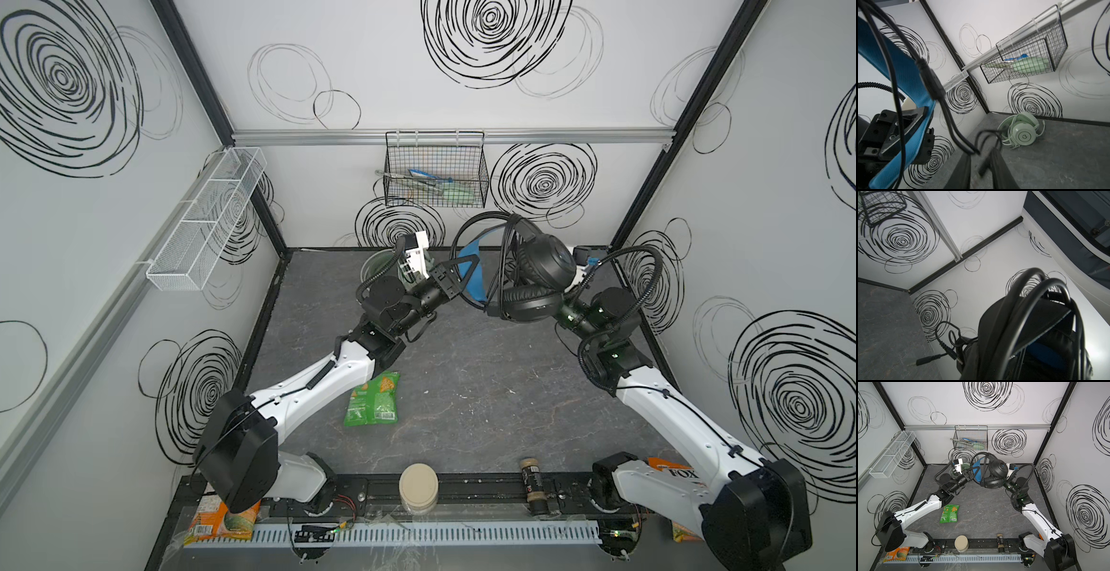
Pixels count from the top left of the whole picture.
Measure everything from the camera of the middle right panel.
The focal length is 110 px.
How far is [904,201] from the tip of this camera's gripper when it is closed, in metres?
0.44

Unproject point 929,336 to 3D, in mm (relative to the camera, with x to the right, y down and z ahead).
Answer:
(-355, 311, 675)

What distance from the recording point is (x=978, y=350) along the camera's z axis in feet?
0.26

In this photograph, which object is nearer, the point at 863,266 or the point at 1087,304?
the point at 863,266

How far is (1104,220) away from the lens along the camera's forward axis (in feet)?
5.17

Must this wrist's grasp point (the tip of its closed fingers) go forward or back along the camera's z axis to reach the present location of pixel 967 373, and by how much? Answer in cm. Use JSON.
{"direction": "back", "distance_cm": 2.8}

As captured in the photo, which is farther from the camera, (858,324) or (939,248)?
(939,248)

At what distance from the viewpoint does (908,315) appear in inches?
22.81

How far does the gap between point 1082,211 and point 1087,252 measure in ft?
2.07

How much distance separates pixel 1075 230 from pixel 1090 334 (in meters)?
1.55

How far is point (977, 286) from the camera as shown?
0.72 m

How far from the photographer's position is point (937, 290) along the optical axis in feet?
2.44

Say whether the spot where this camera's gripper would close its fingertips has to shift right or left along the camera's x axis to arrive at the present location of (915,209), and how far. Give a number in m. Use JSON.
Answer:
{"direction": "left", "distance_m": 0.253}

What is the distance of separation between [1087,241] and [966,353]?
2061 mm

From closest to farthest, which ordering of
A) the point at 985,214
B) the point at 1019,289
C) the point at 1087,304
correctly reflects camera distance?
the point at 1019,289 < the point at 985,214 < the point at 1087,304

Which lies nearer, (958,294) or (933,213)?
(933,213)

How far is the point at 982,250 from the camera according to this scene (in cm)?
77.9

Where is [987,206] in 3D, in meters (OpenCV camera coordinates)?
(0.019, -0.382, 0.551)

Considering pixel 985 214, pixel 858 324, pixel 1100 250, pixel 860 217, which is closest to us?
pixel 860 217

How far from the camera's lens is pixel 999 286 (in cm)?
70.7

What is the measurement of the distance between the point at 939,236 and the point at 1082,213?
2.36m

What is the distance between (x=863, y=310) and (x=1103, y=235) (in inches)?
106.54

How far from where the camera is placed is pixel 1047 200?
5.522 ft

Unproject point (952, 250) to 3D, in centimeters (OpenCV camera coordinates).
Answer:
(-20.0, -20.6, 66.3)

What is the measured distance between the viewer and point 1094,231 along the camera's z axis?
1.56 metres

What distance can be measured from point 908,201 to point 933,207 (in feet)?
0.28

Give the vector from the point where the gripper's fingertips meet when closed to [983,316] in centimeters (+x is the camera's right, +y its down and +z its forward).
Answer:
(0.2, -2.4, 1.2)
